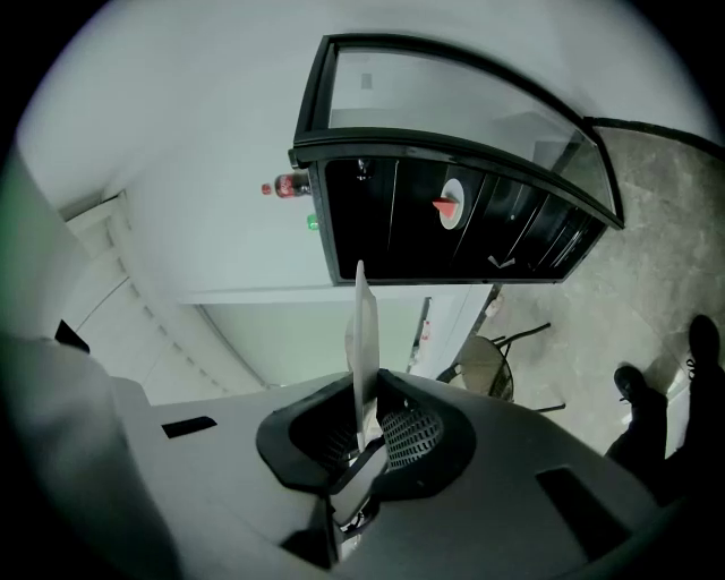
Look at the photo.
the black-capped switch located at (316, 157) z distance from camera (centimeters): Not visible.
the spot at (274, 267) depth value (centimeters): 86
fridge (x, y): (385, 227)
